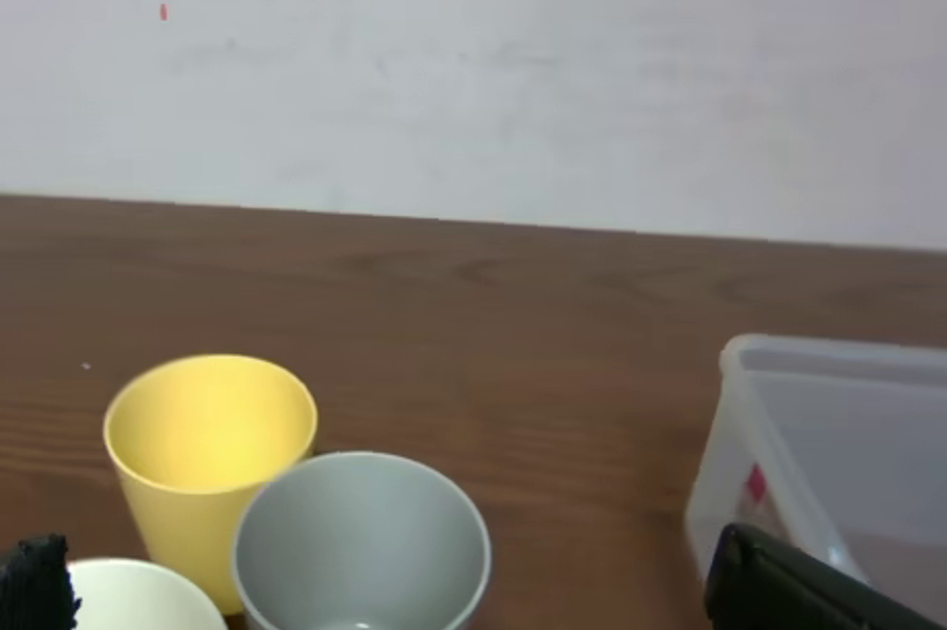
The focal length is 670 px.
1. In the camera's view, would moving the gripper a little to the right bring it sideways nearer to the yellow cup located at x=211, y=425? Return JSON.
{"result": "no"}
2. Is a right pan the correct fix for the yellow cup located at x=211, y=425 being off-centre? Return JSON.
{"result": "no"}
